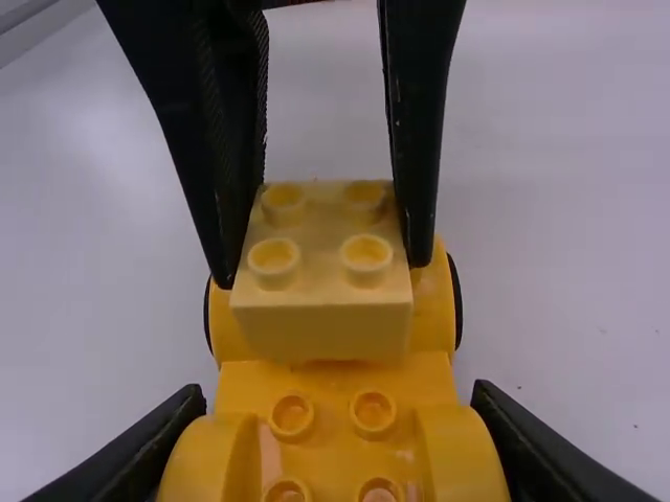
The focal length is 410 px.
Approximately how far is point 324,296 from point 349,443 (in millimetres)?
32

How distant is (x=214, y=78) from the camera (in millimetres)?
71

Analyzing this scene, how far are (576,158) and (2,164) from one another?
26.8 cm

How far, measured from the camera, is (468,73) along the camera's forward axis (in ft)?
0.757

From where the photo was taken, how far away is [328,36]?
28.7 centimetres

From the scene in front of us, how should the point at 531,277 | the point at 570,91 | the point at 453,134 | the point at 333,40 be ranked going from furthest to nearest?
the point at 333,40
the point at 570,91
the point at 453,134
the point at 531,277

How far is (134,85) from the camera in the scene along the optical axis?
0.839 feet

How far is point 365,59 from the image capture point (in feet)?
0.837

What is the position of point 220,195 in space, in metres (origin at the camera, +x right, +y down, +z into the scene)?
(-0.021, -0.011, 0.075)

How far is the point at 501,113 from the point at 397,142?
0.507 feet

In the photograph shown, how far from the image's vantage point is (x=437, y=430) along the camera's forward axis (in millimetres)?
74

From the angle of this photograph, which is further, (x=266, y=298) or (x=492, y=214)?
(x=492, y=214)

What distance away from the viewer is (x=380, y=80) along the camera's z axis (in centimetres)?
23.3

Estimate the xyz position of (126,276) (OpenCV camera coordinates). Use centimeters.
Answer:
(-7.3, 0.7, 14.3)

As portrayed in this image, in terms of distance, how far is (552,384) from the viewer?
4.14 inches

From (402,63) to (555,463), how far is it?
0.213 feet

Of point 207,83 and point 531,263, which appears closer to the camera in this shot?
point 207,83
